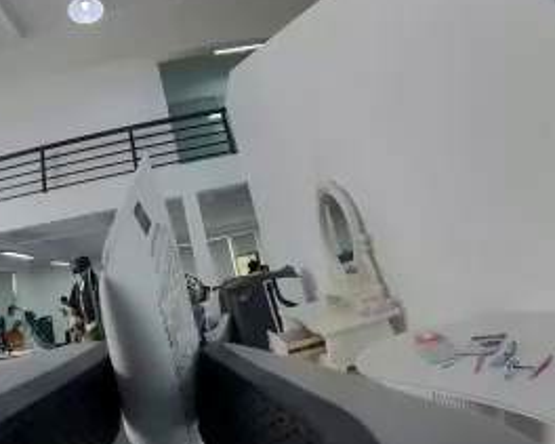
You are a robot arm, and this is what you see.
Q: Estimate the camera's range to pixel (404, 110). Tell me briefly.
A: Around 1.50 m.
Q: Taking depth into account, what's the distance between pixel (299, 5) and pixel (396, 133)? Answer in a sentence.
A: It comes to 5.60 m.
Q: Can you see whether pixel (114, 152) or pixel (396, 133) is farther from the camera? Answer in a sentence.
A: Pixel (114, 152) lies farther out.
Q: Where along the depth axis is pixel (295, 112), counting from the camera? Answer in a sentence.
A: The depth is 2.62 m.
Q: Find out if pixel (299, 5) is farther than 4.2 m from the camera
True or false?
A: true
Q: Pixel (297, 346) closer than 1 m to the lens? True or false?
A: false
